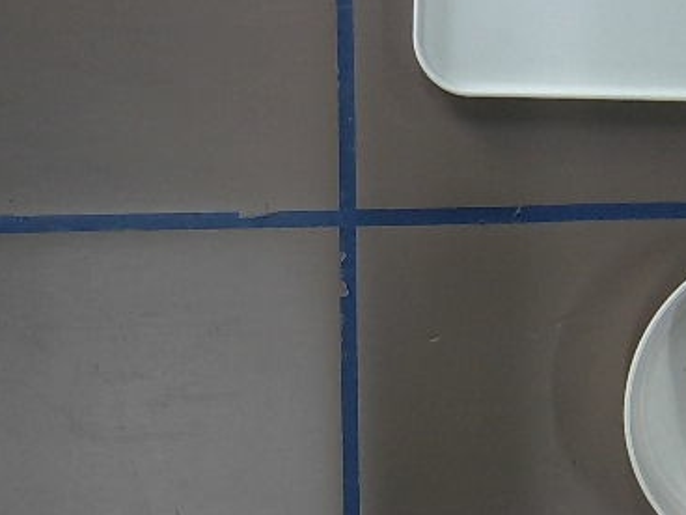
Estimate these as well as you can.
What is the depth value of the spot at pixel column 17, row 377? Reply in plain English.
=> 20.2 inches or so.
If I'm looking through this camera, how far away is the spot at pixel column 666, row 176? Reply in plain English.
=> About 20.5 inches.
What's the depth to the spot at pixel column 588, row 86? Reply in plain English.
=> 20.2 inches or so.
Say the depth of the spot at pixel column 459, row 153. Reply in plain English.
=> Looks like 20.3 inches.
